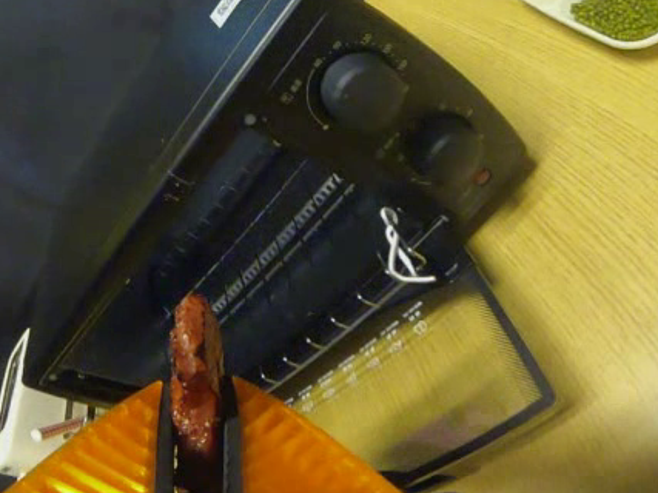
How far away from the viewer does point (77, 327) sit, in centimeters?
26.7
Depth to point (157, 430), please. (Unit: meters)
0.106
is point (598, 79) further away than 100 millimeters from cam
yes
